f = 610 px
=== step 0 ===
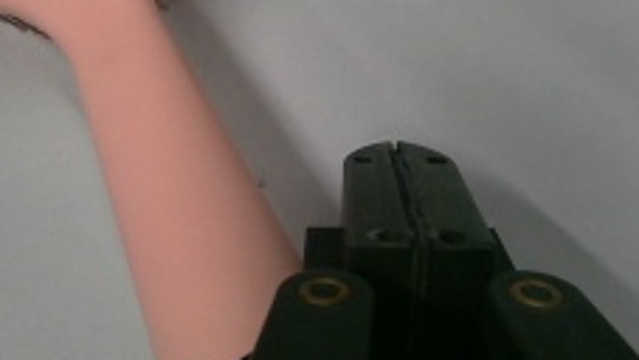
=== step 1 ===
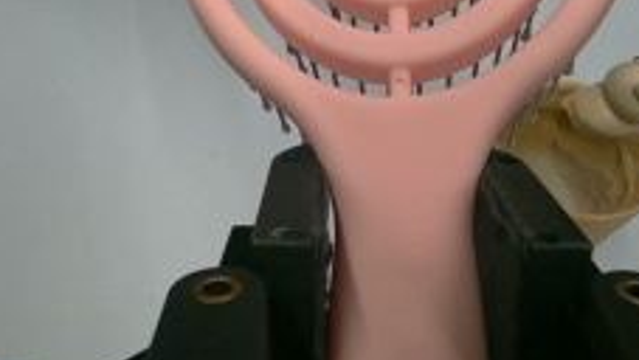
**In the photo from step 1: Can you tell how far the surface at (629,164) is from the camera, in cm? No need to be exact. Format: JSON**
{"estimate_cm": 26}

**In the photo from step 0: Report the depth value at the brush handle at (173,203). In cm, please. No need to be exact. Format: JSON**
{"estimate_cm": 10}

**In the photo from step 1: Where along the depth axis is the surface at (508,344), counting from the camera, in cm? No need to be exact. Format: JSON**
{"estimate_cm": 7}

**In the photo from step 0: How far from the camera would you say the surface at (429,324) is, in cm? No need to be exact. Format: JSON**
{"estimate_cm": 7}

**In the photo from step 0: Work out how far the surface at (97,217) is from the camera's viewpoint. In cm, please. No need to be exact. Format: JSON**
{"estimate_cm": 13}

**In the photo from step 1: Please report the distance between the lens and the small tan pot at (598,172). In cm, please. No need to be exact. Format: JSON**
{"estimate_cm": 28}

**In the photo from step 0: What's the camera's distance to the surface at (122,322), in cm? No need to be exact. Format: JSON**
{"estimate_cm": 12}

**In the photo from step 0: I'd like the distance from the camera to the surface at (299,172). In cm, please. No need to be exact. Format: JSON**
{"estimate_cm": 12}

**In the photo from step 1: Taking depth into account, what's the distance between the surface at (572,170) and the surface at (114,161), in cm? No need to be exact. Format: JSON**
{"estimate_cm": 22}

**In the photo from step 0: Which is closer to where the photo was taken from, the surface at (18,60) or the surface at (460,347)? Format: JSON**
{"estimate": "surface at (460,347)"}

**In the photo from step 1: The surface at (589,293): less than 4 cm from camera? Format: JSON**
{"estimate": false}

